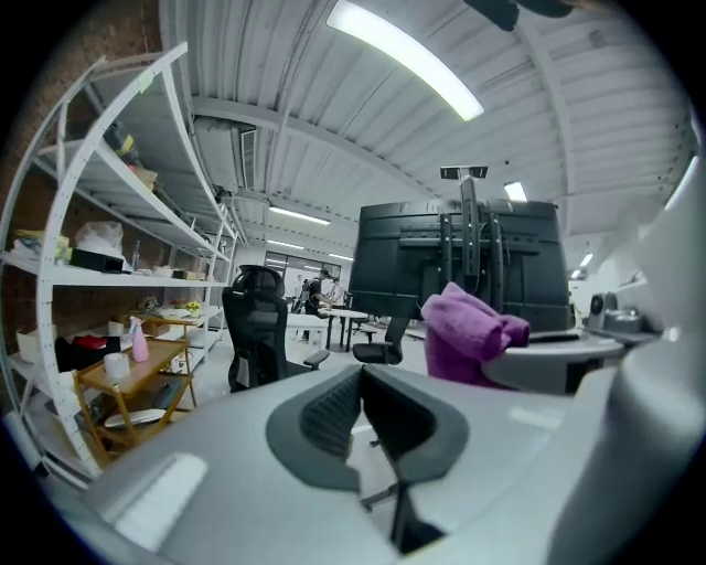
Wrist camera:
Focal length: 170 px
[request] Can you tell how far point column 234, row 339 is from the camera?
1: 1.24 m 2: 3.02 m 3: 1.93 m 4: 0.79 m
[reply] 4
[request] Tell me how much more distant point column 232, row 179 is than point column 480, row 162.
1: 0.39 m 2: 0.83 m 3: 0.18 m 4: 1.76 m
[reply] 1
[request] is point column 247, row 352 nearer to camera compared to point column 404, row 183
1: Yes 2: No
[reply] 1
